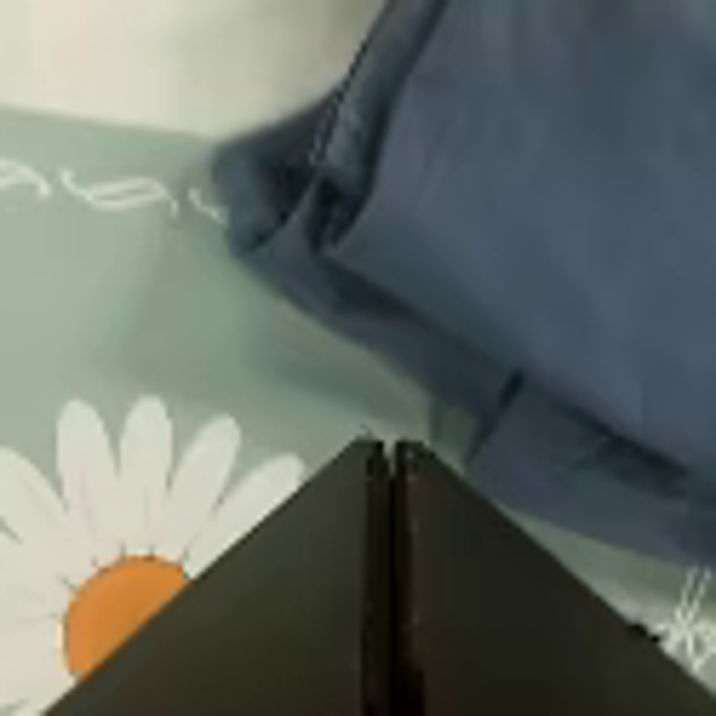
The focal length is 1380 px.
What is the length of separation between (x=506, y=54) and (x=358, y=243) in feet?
0.231

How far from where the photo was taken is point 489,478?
400 millimetres

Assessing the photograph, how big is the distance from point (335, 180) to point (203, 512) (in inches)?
3.78

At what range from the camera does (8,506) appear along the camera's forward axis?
34.6cm

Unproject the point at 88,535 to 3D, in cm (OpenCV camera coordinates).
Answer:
(-6.8, 4.5, 35.5)

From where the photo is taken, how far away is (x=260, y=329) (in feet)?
1.236

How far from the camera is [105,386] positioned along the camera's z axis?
14.09 inches

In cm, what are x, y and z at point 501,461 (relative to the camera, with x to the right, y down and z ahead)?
(4.2, 3.0, 40.2)

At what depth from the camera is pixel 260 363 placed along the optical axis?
0.377 metres

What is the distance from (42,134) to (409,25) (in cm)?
10.8

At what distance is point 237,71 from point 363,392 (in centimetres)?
9.6

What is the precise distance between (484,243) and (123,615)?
13.6cm

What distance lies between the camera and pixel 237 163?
376 mm

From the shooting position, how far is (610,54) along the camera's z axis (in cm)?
39.0

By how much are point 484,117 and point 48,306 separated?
127mm

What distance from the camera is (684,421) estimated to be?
392mm

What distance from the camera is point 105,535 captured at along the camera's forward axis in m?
0.356

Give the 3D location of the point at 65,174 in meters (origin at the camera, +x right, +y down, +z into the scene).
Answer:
(-0.075, -0.047, 0.356)
